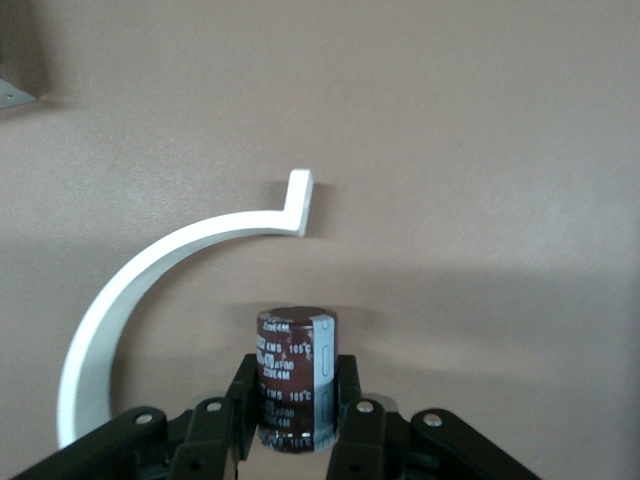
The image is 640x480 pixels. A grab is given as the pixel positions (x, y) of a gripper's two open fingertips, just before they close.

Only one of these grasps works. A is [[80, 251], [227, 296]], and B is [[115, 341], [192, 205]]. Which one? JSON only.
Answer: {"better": "A", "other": "finger_hits_object"}

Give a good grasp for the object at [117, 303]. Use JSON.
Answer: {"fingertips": [[138, 236], [187, 290]]}

